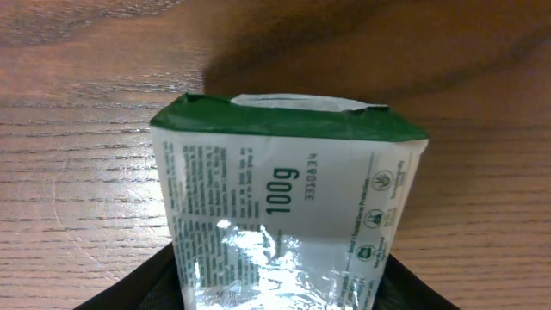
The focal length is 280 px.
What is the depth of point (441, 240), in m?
0.098
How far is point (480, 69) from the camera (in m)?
0.077
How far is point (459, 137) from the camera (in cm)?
8.4
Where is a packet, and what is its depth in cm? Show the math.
Position in the image: (287, 167)
Edges: (164, 201), (405, 201)
Apparent span = 405 - 164 = 241 px
Real span: about 5.1 cm
Distance = focal length * real span / apparent span = 280 * 5.1 / 241 = 5.9 cm
